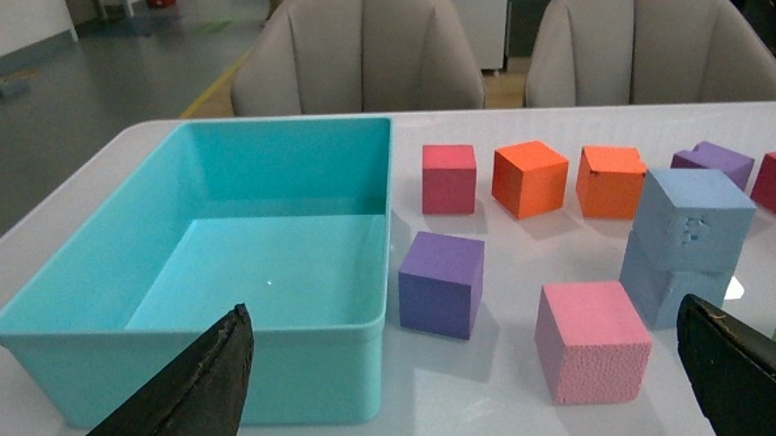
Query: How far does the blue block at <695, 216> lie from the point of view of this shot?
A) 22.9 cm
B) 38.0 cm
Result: B
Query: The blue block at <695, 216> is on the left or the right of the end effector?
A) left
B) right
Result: B
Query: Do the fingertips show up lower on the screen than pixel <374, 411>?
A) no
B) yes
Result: A
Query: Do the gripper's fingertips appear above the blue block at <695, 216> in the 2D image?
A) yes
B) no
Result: B
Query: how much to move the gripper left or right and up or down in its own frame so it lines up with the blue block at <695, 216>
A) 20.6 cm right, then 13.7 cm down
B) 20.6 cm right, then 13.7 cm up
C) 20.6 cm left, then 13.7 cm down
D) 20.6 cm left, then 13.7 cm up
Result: A
